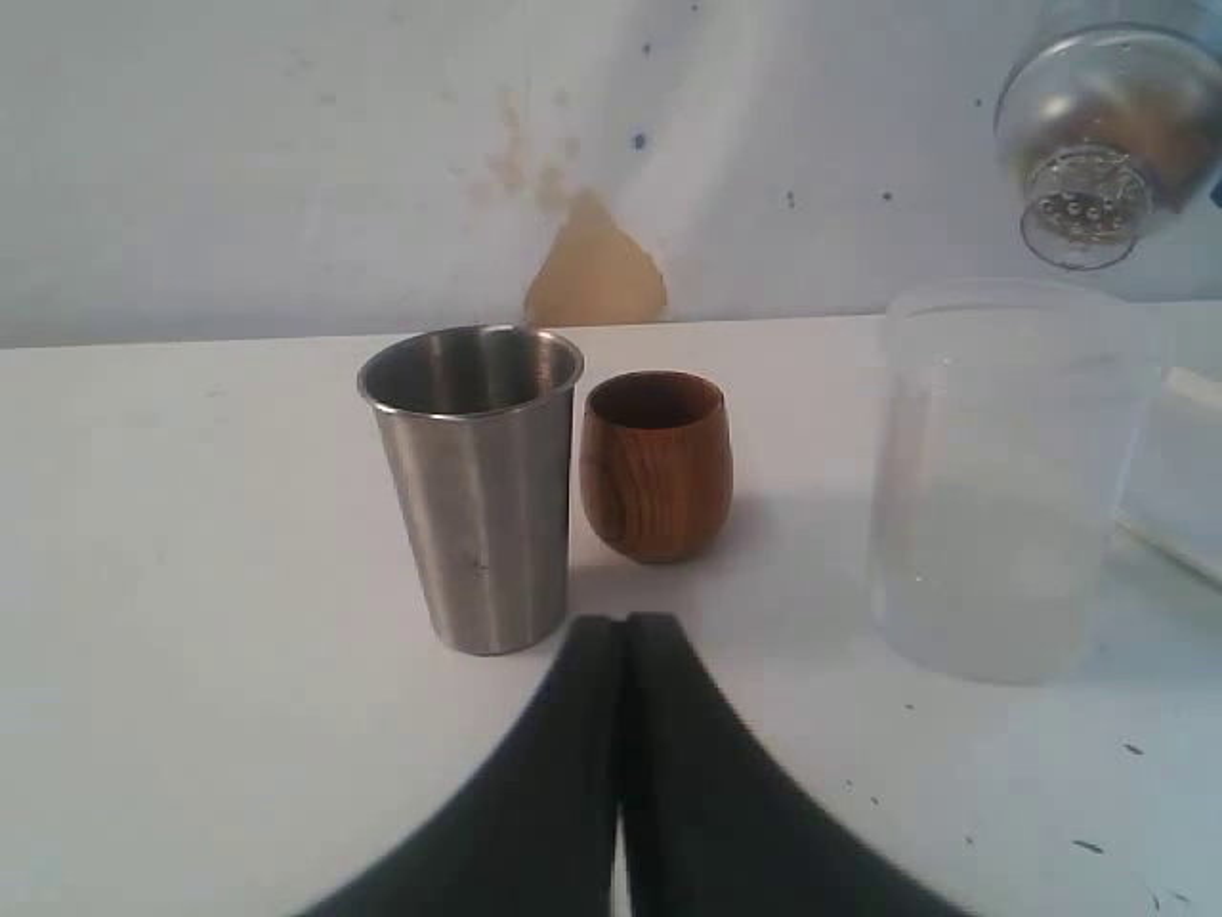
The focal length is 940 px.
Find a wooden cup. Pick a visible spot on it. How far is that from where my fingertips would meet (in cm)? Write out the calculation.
Where the fingertips would meet: pixel (620, 666), depth: about 12.0 cm
Wooden cup: pixel (655, 438), depth: about 42.2 cm
Ahead = object depth - fingertip depth = 42.2 - 12.0 = 30.2 cm
Right of the fingertips: about 2.0 cm
Down from the fingertips: about -2.2 cm
Straight-line distance = sqrt(ahead^2 + right^2 + down^2) = sqrt(30.2^2 + 2.0^2 + (-2.2)^2) = 30.3 cm
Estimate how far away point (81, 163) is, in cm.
68.3
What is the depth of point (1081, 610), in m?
0.376
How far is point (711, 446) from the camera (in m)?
0.436
